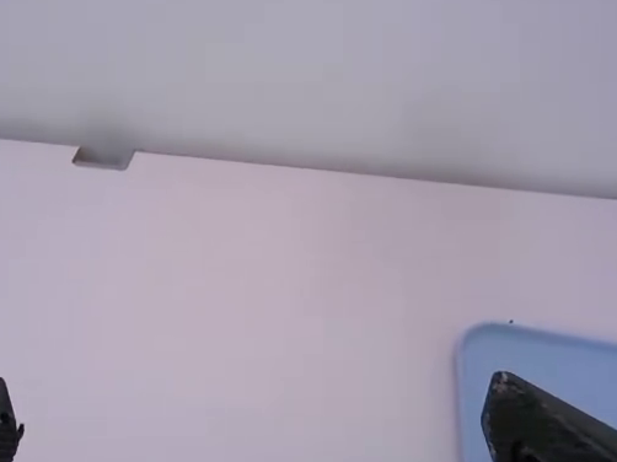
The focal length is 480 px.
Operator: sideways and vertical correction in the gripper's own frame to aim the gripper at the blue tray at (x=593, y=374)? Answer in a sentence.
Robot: To center the blue tray at (x=593, y=374) on the tool axis, the gripper moves 26.6 cm to the right and 19.1 cm down.
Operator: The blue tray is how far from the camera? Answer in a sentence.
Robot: The camera is separated from the blue tray by 36.9 cm.
